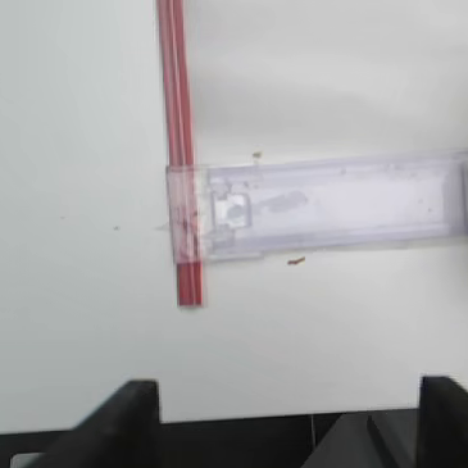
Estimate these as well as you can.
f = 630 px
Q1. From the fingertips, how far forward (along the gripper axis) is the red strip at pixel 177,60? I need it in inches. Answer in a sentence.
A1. The gripper's remaining advance to be level with the red strip at pixel 177,60 is 6.6 inches.

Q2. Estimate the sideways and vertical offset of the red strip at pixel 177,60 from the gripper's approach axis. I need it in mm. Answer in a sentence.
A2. To center the red strip at pixel 177,60 on the tool axis, the gripper moves 43 millimetres to the left and 59 millimetres up.

